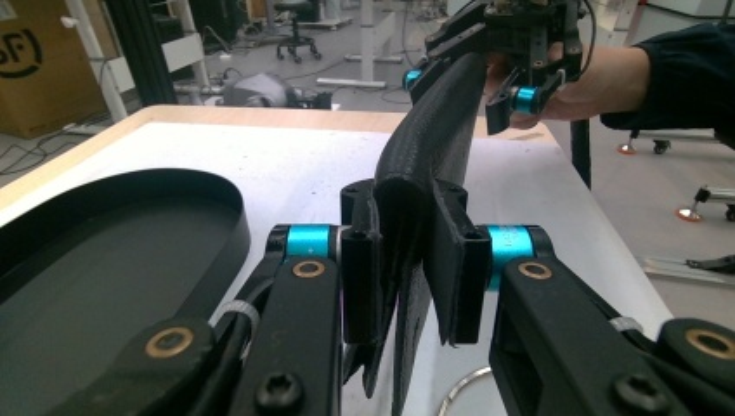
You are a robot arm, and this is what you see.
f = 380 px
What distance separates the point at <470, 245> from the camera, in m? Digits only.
0.076

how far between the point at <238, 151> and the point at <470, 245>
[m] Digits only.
0.373

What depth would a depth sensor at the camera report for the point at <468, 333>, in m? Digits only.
0.083

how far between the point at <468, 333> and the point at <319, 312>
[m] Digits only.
0.038

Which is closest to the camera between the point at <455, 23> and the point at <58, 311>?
point at <58, 311>

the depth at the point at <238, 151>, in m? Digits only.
0.406

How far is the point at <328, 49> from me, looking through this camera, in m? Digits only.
3.468

